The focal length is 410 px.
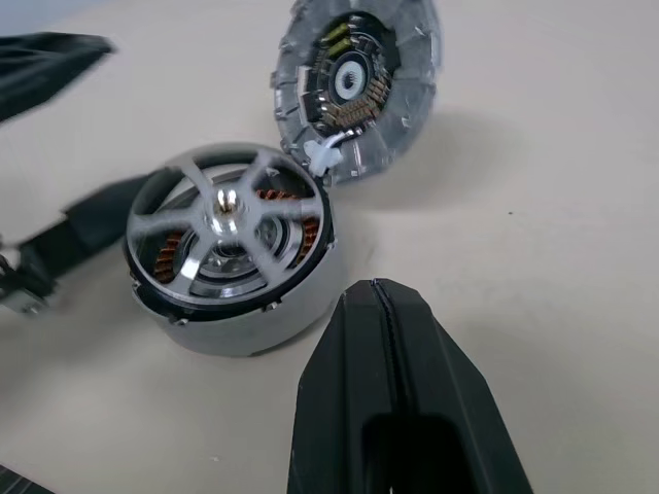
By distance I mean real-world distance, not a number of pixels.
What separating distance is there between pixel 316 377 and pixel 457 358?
2.4 centimetres

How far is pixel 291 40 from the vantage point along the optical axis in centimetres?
19.4

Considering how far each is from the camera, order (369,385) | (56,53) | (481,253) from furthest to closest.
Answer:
(481,253) → (56,53) → (369,385)

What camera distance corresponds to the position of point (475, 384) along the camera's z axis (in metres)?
0.065

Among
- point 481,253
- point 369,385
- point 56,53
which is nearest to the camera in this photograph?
point 369,385

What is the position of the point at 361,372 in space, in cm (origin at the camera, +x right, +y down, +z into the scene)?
(0.6, 2.0, 6.4)

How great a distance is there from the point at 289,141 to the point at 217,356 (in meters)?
0.103

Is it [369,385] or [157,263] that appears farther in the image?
[157,263]

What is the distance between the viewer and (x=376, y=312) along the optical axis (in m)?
0.076

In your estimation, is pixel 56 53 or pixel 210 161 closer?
pixel 56 53

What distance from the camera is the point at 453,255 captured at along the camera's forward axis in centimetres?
17.3

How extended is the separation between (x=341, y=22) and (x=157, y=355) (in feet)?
0.538

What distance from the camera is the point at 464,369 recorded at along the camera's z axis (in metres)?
0.066

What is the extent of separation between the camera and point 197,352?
163 millimetres

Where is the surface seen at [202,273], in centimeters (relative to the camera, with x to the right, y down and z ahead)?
(-4.7, 1.0, 15.5)

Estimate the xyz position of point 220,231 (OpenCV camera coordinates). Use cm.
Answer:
(-3.9, -0.6, 15.5)

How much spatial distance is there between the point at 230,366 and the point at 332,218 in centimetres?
7.1

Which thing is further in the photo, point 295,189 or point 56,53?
point 295,189

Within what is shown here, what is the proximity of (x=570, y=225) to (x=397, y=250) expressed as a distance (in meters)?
0.074

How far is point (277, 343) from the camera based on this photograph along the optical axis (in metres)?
0.157

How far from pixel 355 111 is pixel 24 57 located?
0.389 feet

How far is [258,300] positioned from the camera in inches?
5.52

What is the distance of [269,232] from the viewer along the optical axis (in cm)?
16.0
